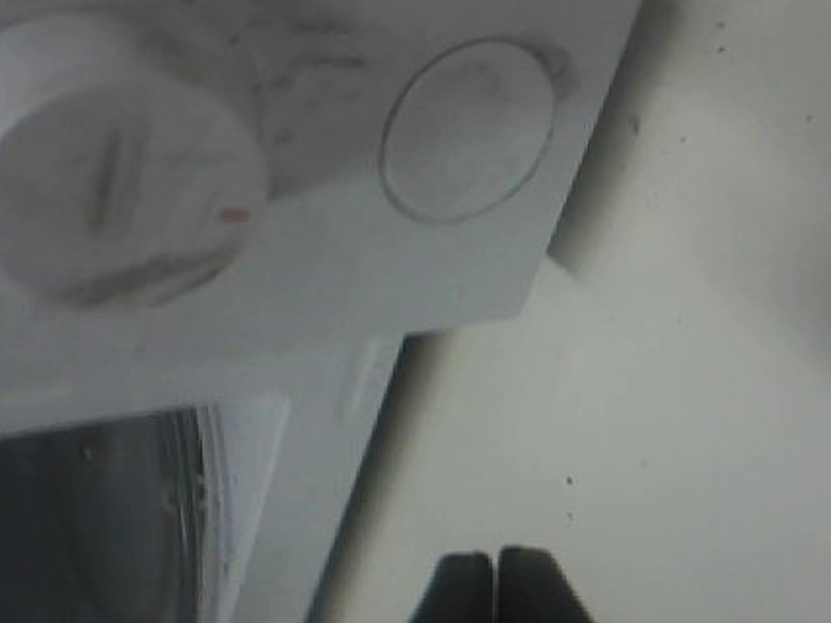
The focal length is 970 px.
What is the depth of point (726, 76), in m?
0.18
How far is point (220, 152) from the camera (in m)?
0.12
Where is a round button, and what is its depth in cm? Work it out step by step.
Pixel: (473, 121)
Endpoints: (424, 220), (513, 42)
Size in the image = sqrt((513 - 424)**2 + (220 - 42)**2) = 199 px
Physical size ~ 3.4 cm
Depth = focal length * physical size / size in the image = 970 * 3.4 / 199 = 16.6 cm
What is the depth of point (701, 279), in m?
0.19
